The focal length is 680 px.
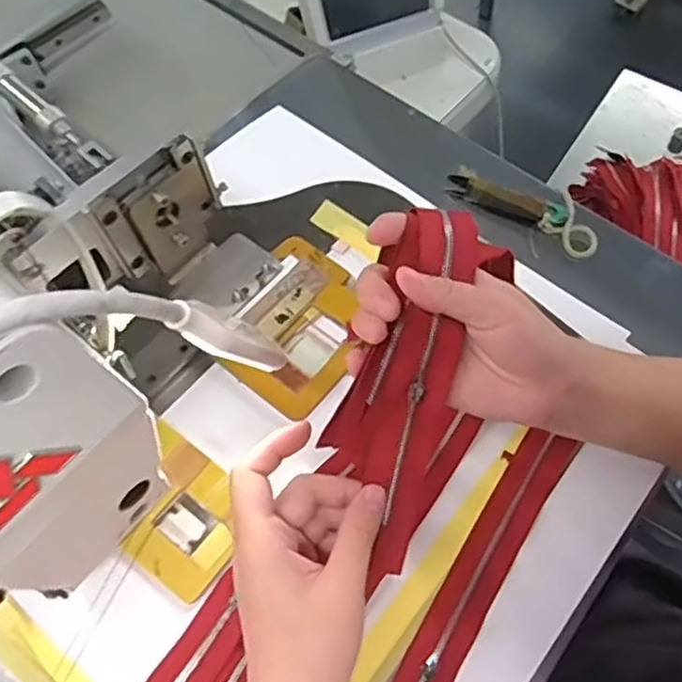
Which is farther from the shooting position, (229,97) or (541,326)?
(229,97)

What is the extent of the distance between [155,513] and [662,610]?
403mm

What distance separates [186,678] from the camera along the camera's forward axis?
419 millimetres

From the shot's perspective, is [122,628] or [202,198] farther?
[202,198]

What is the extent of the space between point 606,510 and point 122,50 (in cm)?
57.3

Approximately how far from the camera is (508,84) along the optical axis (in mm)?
1958

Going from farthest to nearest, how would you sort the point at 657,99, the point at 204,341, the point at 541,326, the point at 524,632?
1. the point at 657,99
2. the point at 524,632
3. the point at 541,326
4. the point at 204,341

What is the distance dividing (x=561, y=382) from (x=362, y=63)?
56.5 cm

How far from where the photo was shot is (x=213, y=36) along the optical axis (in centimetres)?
68.9

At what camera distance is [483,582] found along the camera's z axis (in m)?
0.436

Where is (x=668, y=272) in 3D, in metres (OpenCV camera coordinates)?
(0.260, -0.054, 0.509)

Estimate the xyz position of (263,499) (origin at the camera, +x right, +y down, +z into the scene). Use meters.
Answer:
(-0.035, 0.075, 0.341)

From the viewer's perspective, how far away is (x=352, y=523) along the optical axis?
1.116ft

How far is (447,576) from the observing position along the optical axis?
435 mm

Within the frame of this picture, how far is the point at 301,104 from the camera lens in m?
0.614

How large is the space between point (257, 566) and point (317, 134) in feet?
1.316

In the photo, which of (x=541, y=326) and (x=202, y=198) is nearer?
(x=541, y=326)

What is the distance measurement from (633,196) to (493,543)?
508 mm

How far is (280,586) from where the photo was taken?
1.050 ft

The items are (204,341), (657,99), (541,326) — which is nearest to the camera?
(204,341)

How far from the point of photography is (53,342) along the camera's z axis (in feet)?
0.796

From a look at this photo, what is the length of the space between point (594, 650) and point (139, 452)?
0.385m

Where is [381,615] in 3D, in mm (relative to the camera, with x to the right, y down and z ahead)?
(27, 164, 422)
